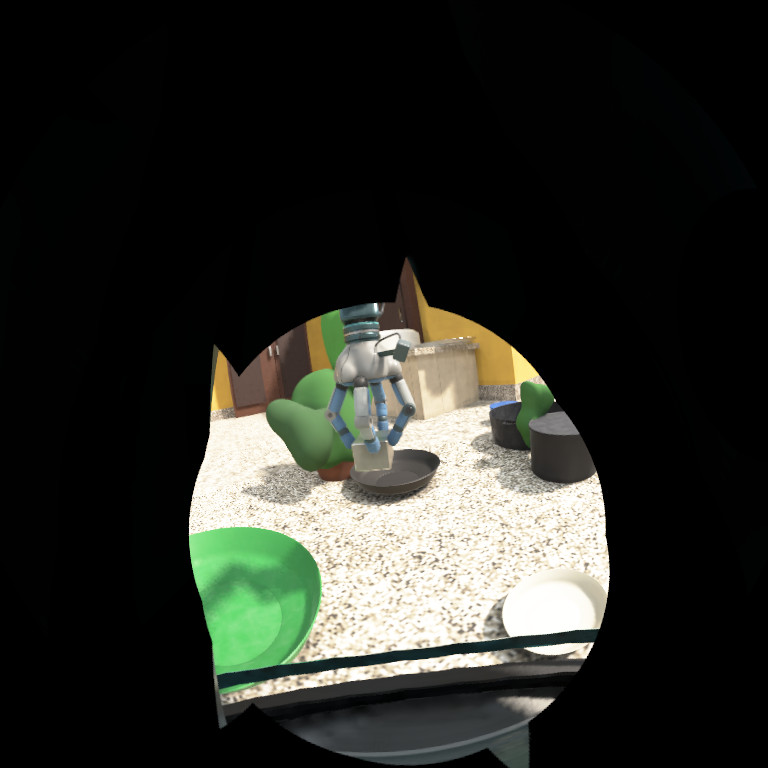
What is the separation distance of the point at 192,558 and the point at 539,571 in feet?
3.357

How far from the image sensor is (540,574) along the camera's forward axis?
395 mm

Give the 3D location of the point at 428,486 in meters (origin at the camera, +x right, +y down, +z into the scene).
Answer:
(0.203, 0.467, 1.081)

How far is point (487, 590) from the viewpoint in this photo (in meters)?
0.440

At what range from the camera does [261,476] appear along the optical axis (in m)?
1.418

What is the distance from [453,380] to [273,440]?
197.3cm

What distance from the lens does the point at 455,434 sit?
70.19 inches

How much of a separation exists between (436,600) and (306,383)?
1098mm

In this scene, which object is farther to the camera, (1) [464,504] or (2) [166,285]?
(1) [464,504]

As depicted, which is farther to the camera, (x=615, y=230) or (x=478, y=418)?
(x=478, y=418)

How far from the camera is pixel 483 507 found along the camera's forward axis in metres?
0.820

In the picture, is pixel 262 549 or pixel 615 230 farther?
pixel 262 549

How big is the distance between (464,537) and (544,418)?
2.306ft

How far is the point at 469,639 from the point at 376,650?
0.635 ft

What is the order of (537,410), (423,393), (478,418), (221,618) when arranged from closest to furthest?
(221,618) < (537,410) < (478,418) < (423,393)

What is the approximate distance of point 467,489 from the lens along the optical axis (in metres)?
0.982

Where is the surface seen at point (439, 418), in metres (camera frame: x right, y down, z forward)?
(0.527, 0.328, 2.359)

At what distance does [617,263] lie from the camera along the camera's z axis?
0.038ft

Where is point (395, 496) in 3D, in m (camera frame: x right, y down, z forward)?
(0.050, 0.493, 1.038)

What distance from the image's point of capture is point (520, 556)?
20.50 inches

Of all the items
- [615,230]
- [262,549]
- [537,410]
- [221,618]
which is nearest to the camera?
[615,230]

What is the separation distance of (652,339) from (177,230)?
3.8 cm

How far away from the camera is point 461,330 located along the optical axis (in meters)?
2.972
